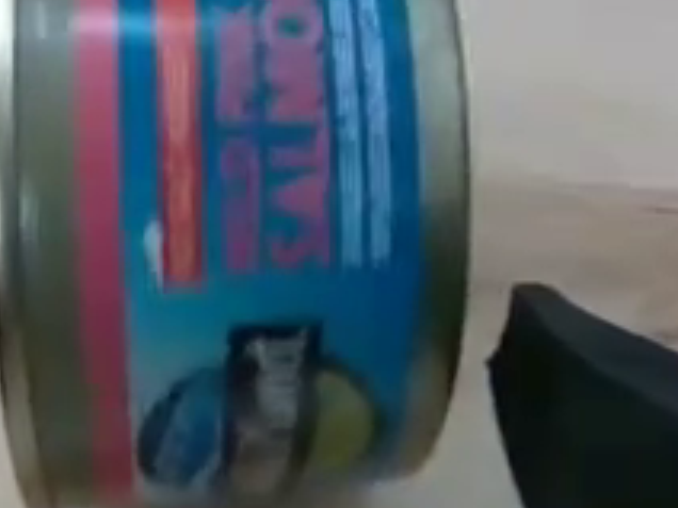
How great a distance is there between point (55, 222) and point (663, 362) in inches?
2.09

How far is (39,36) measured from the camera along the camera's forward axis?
92 millimetres

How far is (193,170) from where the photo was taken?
0.305ft

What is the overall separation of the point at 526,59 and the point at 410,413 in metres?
0.11

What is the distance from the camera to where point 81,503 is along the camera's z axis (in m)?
0.11

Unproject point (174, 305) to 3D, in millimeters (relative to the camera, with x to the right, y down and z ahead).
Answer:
(-15, 5, 96)

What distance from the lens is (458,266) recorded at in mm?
104

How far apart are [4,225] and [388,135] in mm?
37

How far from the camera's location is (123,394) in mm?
99

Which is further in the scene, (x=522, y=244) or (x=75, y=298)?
(x=522, y=244)

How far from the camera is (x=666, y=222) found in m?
0.18

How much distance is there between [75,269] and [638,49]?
0.476 ft

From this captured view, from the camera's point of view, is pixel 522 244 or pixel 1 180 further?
pixel 522 244

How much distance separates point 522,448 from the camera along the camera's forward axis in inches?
4.18

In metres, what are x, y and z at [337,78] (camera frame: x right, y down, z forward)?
(0.000, -0.016, 0.097)

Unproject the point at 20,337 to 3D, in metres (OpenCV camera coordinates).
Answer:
(-0.030, 0.008, 0.095)

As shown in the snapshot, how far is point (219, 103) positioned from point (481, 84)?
11.5 centimetres

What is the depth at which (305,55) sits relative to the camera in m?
0.10

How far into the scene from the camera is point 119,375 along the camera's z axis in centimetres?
9.8
